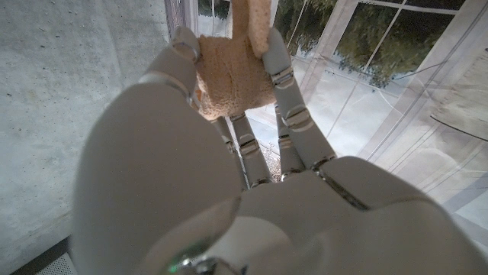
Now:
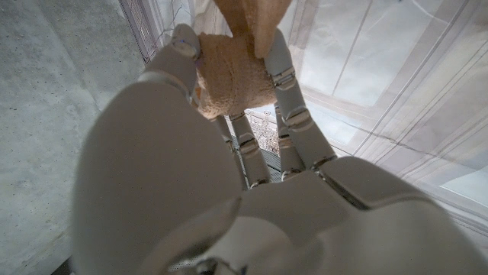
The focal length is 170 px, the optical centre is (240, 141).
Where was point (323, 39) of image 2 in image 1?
[320, 102]
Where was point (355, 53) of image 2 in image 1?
[342, 117]
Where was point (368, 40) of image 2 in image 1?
[351, 111]
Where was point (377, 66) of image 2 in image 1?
[356, 130]
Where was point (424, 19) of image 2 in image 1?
[388, 107]
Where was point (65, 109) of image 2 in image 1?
[103, 105]
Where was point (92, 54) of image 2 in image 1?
[136, 66]
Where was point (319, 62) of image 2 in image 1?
[316, 117]
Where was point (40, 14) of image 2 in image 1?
[107, 32]
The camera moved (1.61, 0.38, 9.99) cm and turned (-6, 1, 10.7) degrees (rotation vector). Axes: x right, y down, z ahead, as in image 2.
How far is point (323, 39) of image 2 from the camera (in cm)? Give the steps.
In image 1: (320, 102)
Lens distortion: small, but non-square pixels can throw off triangulation
Estimated depth ≈ 30.9 cm
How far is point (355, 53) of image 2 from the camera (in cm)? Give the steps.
In image 1: (342, 117)
Lens distortion: small, but non-square pixels can throw off triangulation
Estimated depth ≈ 29.4 cm
